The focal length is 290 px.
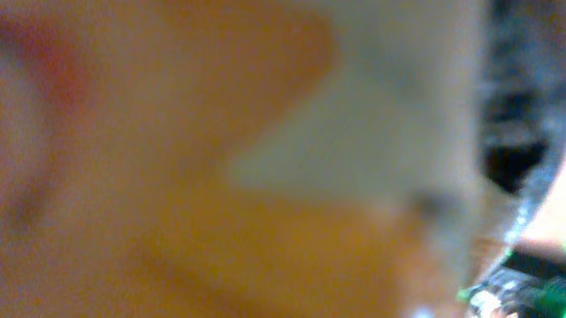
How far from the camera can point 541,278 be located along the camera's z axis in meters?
0.25
